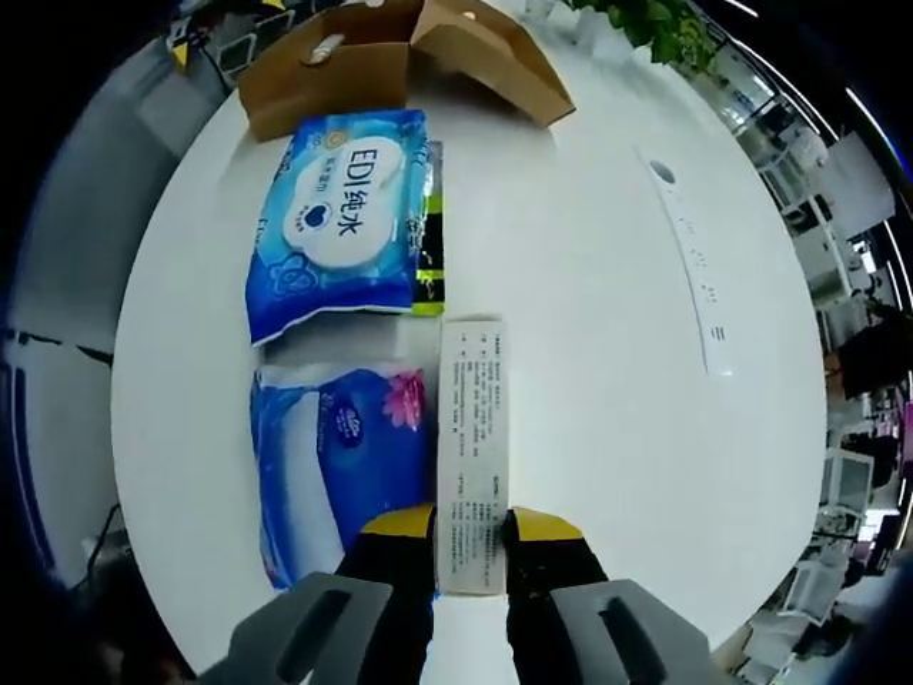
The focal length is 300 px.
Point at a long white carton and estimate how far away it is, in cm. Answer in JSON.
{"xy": [471, 450], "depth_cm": 10.9}
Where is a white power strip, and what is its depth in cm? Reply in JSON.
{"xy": [694, 271], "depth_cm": 23.9}
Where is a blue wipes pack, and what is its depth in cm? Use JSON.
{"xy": [340, 214], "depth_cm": 15.0}
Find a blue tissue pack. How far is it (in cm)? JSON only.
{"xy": [331, 464], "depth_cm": 10.4}
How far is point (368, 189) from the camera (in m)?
0.154
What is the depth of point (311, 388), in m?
0.115
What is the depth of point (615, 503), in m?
0.185
